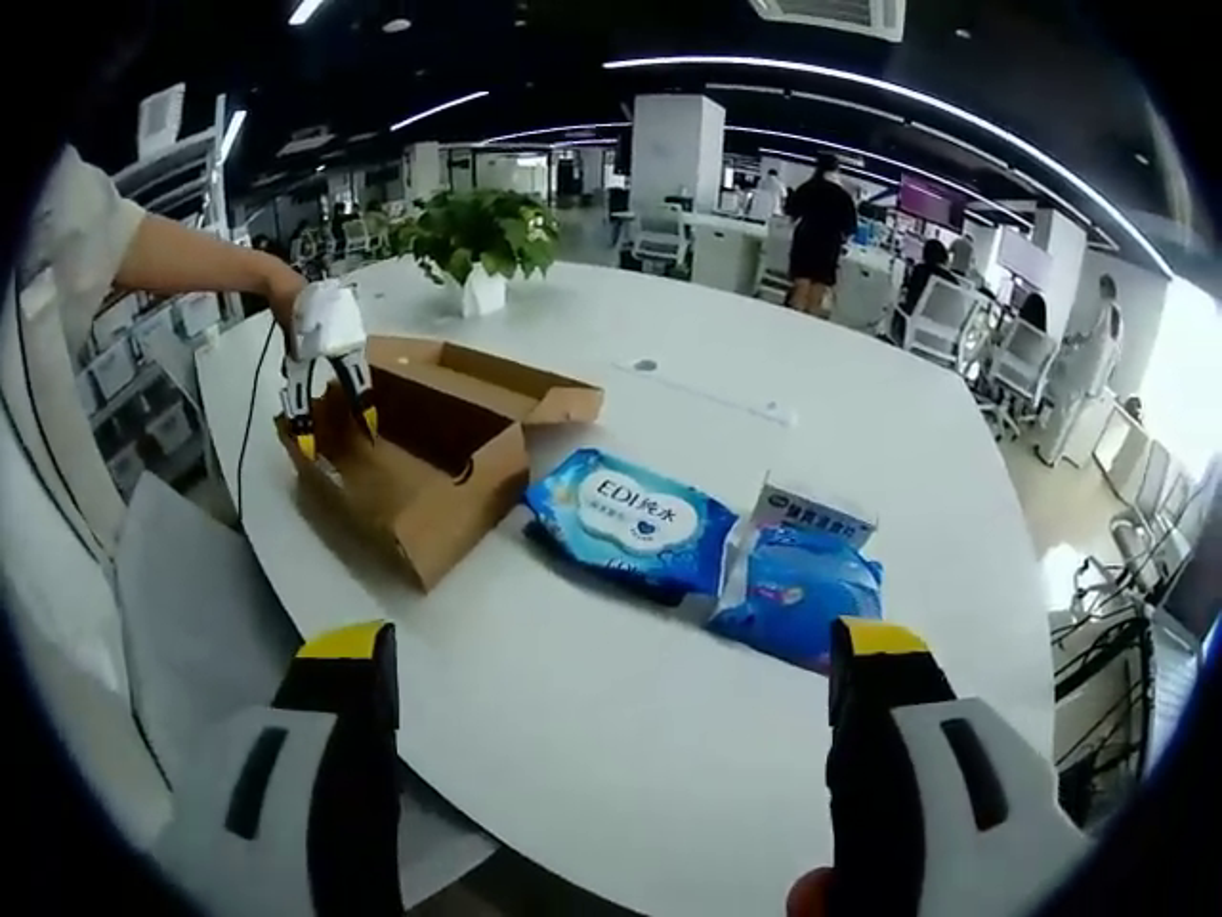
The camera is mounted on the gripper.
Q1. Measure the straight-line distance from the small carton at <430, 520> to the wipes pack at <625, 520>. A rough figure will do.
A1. Straight-line distance, the small carton at <430, 520> to the wipes pack at <625, 520>: 6 inches.

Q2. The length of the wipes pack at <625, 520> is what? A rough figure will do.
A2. Taking its longest dimension, the wipes pack at <625, 520> measures about 7 inches.

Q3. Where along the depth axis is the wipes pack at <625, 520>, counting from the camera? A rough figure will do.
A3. In camera coordinates, the wipes pack at <625, 520> has a depth of 13 inches.

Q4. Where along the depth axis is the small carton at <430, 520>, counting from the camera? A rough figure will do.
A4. The estimated depth of the small carton at <430, 520> from the camera is 11 inches.

